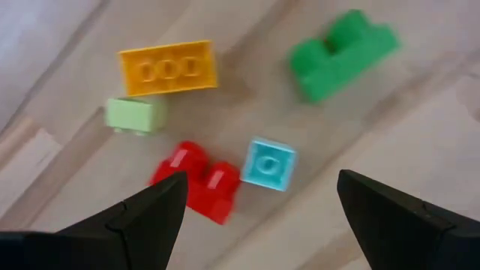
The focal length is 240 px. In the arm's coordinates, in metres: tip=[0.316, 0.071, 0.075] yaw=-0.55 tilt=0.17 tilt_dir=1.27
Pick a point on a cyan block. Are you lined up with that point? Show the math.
Cyan block: at (271, 163)
Spot straight below the gripper: (260, 145)
Gap right in the picture ~ 0.008 m
Gap up in the picture ~ -0.014 m
Picture right, in the arm's axes = (cos(yaw), sin(yaw)) = (cos(-0.55), sin(-0.55)) = (0.853, -0.523)
Picture up, in the arm's axes = (-sin(yaw), cos(yaw)) = (0.523, 0.853)
Move = gap right * picture right + gap up * picture up = 0.008 * (0.853, -0.523) + (-0.014) * (0.523, 0.853) = (0.000, -0.016) m
Goal = tip + move = (0.316, 0.071) + (0.000, -0.016) = (0.316, 0.055) m
Distance to move = sqrt(0.000**2 + (-0.016)**2) = 0.016 m
Lined up (within 0.02 m)? 0.016 < 0.02, so yes
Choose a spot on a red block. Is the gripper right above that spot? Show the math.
Red block: at (199, 187)
Spot straight below the gripper: (260, 145)
Gap right in the picture ~ -0.043 m
Gap up in the picture ~ -0.029 m
Picture right, in the arm's axes = (cos(yaw), sin(yaw)) = (cos(-0.55), sin(-0.55)) = (0.853, -0.523)
Picture up, in the arm's axes = (-sin(yaw), cos(yaw)) = (0.523, 0.853)
Move = gap right * picture right + gap up * picture up = -0.043 * (0.853, -0.523) + (-0.029) * (0.523, 0.853) = (-0.052, -0.002) m
Goal = tip + move = (0.316, 0.071) + (-0.052, -0.002) = (0.264, 0.069) m
Distance to move = sqrt((-0.052)**2 + (-0.002)**2) = 0.052 m
Lined up (within 0.02 m)? 0.052 >= 0.02, so no
